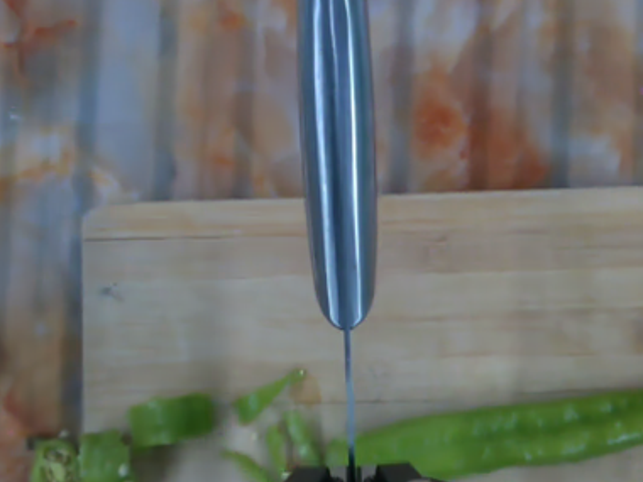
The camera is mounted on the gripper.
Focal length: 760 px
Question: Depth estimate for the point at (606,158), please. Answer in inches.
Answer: around 14.9 in

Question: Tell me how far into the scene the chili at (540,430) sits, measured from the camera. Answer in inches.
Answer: around 13.1 in

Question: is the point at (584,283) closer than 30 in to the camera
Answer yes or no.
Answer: yes

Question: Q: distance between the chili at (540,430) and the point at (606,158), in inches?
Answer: around 5.6 in

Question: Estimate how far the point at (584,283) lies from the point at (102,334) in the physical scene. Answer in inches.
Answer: around 9.1 in

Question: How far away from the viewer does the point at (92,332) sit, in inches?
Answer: around 14.8 in

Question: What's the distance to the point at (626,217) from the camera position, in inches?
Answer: around 14.1 in

